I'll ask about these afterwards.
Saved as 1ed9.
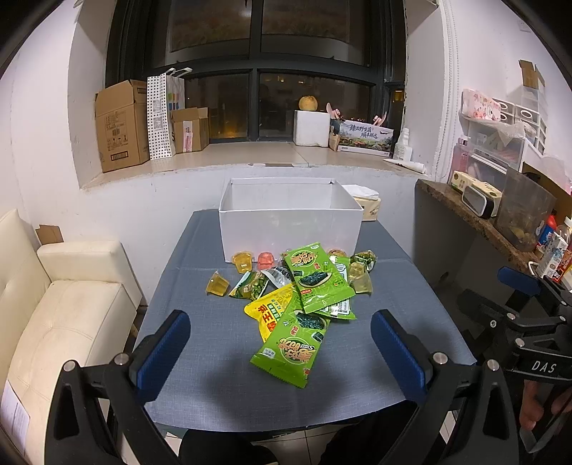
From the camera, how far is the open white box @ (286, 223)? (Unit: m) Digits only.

0.416

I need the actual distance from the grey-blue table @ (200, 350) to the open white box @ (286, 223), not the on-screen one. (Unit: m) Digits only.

0.271

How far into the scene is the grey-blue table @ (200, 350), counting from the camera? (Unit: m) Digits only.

0.286

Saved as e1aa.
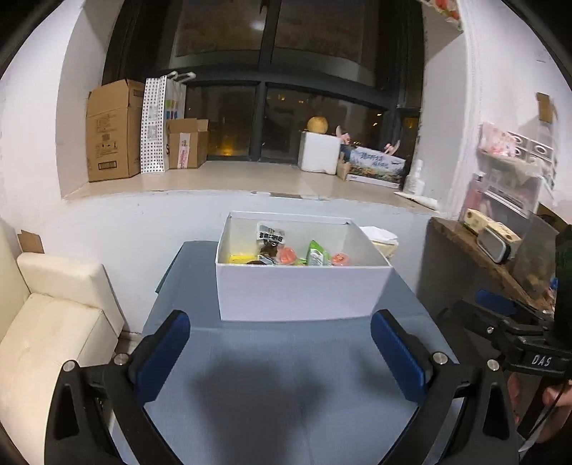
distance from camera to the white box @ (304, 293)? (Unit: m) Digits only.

0.338

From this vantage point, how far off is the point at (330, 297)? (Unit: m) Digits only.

0.351

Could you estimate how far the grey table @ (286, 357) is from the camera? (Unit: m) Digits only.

0.306

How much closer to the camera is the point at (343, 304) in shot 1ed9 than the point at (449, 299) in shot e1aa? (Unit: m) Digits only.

0.693

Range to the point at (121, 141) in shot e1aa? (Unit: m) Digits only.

0.577

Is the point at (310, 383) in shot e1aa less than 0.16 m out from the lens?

no

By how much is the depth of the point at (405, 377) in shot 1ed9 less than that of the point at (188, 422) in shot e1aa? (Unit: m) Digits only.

0.124

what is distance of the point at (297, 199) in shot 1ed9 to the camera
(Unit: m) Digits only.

0.603

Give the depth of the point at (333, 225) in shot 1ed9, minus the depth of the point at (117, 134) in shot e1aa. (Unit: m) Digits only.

-0.127

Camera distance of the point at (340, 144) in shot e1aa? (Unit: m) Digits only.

0.884

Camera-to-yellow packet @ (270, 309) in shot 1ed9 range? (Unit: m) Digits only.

0.333

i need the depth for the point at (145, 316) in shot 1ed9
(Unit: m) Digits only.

0.325

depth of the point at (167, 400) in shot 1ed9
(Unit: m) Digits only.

0.212

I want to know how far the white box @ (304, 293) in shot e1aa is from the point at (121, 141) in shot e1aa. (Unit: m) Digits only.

0.811

